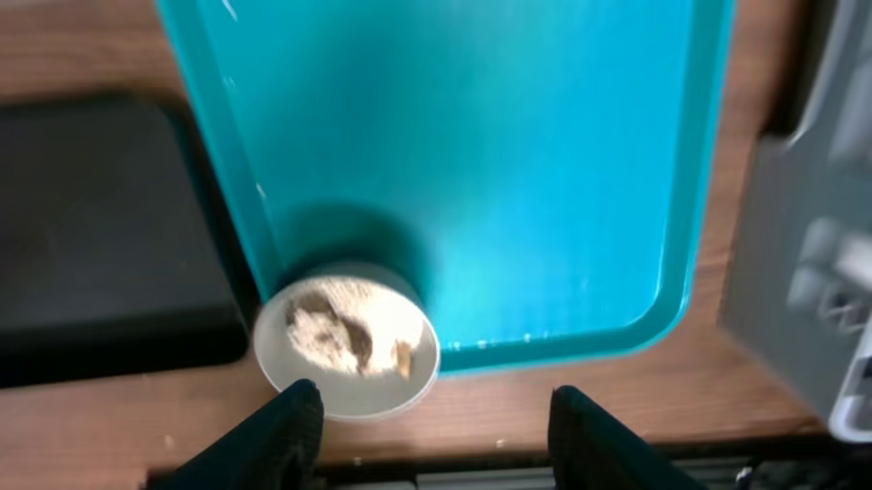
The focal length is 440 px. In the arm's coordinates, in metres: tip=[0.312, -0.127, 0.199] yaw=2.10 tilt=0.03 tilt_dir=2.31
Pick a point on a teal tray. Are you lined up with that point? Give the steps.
Teal tray: pixel (461, 142)
Spot straight below the gripper: (428, 158)
Gap right in the picture ≈ 0.020 m
Gap up in the picture ≈ 0.011 m
Picture right, in the arm's axes = (cos(yaw), sin(yaw)) = (cos(2.10), sin(2.10)) = (-0.505, 0.863)
Picture up, in the arm's axes = (-sin(yaw), cos(yaw)) = (-0.863, -0.505)
Move = gap right × picture right + gap up × picture up = 0.020 × (-0.505, 0.863) + 0.011 × (-0.863, -0.505) = (-0.020, 0.012) m
New position = tip + move = (0.312, -0.127) + (-0.020, 0.012) = (0.292, -0.115) m
Length of the move = √((-0.020)² + 0.012²) = 0.023 m
Lined up (within 0.02 m)? 0.023 ≥ 0.02, so no
